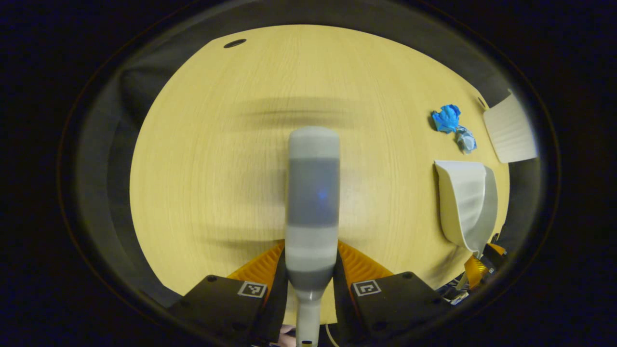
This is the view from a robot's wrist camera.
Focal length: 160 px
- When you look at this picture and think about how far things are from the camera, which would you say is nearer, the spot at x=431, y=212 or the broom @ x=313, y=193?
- the broom @ x=313, y=193
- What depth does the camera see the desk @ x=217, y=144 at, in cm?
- around 15.6 cm
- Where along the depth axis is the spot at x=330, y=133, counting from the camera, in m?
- around 0.107 m
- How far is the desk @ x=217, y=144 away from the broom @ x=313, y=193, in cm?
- around 13.6 cm
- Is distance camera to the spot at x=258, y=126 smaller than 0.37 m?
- yes
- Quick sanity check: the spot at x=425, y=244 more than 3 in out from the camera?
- yes
